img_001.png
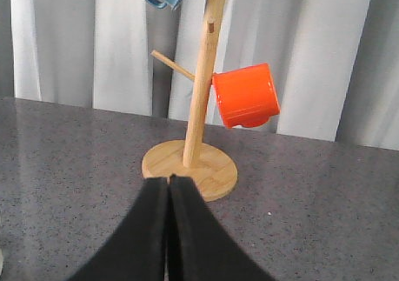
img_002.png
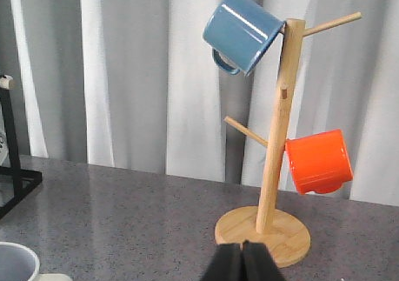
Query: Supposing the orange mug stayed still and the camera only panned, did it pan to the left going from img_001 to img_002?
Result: Yes
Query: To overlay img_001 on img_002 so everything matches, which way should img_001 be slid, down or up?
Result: Down
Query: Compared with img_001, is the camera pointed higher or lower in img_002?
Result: Higher
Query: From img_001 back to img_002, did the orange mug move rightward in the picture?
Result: Yes
